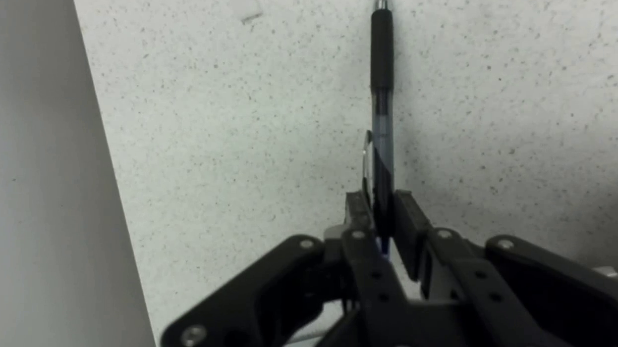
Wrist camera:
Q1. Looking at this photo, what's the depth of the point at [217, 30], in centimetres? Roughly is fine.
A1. From the viewpoint of this photo, the point at [217, 30] is 23 centimetres away.

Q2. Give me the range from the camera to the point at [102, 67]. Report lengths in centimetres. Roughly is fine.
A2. From the viewpoint of this photo, the point at [102, 67] is 26 centimetres away.

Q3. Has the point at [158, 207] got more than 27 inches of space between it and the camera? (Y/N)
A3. N

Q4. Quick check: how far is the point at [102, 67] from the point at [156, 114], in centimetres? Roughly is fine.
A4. The point at [102, 67] and the point at [156, 114] sit about 5 centimetres from each other.

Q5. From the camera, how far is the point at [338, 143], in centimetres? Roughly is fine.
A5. From the lens, the point at [338, 143] is about 23 centimetres away.

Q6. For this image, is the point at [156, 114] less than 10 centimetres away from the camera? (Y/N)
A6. N

